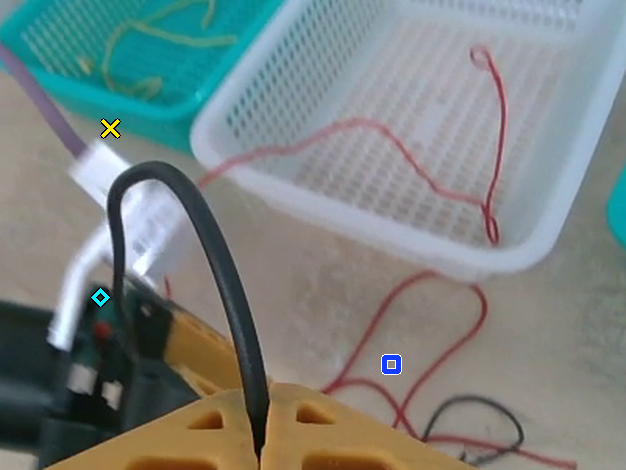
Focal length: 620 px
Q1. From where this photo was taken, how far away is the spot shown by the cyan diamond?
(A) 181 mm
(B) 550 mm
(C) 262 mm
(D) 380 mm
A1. (C)

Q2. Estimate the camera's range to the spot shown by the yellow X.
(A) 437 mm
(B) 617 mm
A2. (B)

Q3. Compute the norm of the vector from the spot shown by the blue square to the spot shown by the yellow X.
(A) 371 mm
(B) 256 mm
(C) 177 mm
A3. (A)

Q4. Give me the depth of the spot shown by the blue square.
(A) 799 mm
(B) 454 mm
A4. (B)

